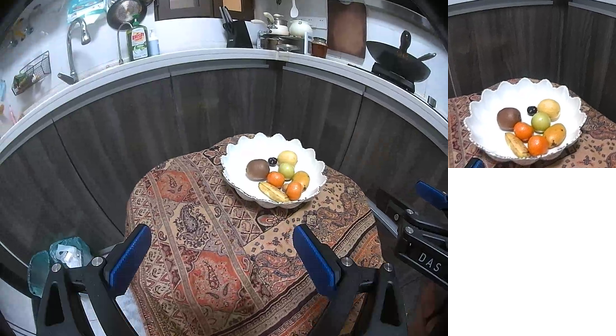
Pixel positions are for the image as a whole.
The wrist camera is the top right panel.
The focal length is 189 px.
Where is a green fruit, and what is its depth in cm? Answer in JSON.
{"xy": [541, 122], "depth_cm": 44.2}
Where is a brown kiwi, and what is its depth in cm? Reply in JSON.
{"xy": [508, 118], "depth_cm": 44.2}
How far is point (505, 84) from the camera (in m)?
0.53
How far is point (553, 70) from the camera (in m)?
0.80
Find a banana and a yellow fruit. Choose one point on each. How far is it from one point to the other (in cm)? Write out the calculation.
Banana: pixel (516, 145), depth ≈ 39.3 cm
Yellow fruit: pixel (548, 109), depth ≈ 47.0 cm
Difference across the image ≈ 10.1 cm
Depth difference = 47.0 - 39.3 = 7.7 cm
Total distance = sqrt(difference across the image^2 + depth difference^2) = sqrt(10.1^2 + 7.7^2) = 12.7 cm
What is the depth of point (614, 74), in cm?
53.1
